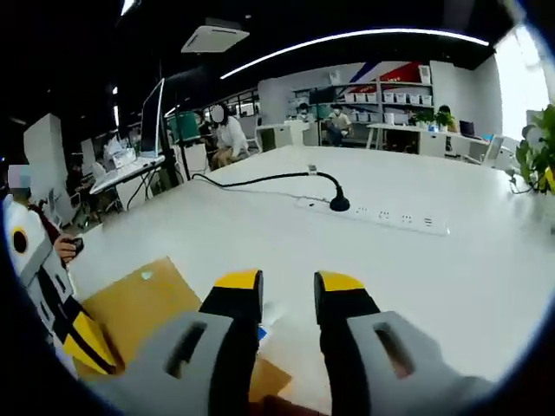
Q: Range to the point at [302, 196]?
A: The z-distance from the camera to the point at [302, 196] is 40.0 cm.
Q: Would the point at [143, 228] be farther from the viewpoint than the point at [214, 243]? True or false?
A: True
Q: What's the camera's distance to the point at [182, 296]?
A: The camera's distance to the point at [182, 296] comes out to 13.9 cm.
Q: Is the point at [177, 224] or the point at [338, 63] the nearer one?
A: In the comparison between the point at [177, 224] and the point at [338, 63], the closer to the camera is the point at [177, 224].
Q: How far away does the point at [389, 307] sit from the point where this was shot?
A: Seen from the camera, the point at [389, 307] lies at a depth of 13.5 cm.
